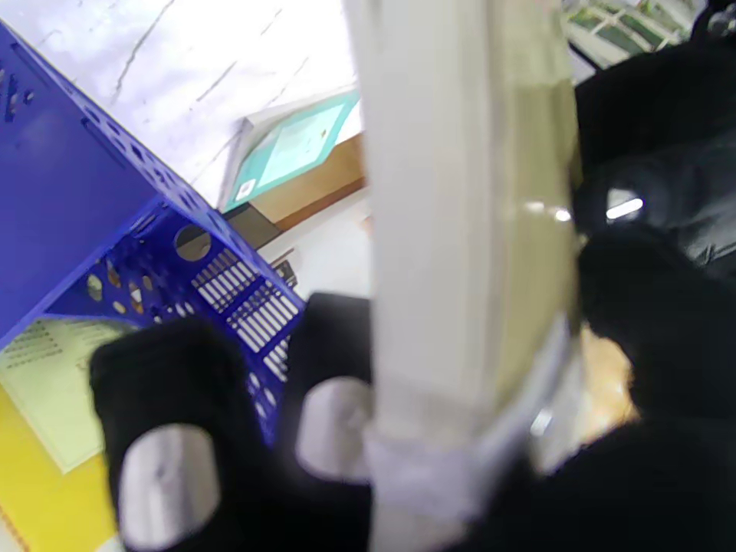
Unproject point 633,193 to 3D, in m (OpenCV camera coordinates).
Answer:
(0.081, -0.025, 0.131)

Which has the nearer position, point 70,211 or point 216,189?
point 70,211

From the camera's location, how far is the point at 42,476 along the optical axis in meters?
0.177

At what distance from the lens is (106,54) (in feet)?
0.811

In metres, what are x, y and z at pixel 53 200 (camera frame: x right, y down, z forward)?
(-0.129, -0.031, 0.164)

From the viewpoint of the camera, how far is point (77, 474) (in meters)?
0.193

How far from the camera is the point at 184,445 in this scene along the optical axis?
0.205ft

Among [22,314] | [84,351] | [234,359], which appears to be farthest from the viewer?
[84,351]

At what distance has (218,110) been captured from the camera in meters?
0.373

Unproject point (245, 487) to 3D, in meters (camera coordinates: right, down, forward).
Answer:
(-0.019, 0.033, 0.063)

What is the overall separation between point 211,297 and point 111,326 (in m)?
0.156

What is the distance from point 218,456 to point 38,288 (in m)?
0.145

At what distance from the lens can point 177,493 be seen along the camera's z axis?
5.9cm

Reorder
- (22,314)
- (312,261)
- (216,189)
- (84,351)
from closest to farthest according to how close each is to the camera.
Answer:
(22,314) → (84,351) → (216,189) → (312,261)

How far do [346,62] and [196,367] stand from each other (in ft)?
1.645

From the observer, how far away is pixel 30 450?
0.179m

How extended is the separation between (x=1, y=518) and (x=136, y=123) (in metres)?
0.262

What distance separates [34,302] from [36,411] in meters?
0.070

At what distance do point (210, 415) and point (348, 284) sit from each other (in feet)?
1.886

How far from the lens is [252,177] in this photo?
1.660ft

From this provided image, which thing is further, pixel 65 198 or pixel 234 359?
pixel 65 198

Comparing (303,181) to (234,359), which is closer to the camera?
(234,359)

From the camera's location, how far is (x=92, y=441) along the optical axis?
20.8cm
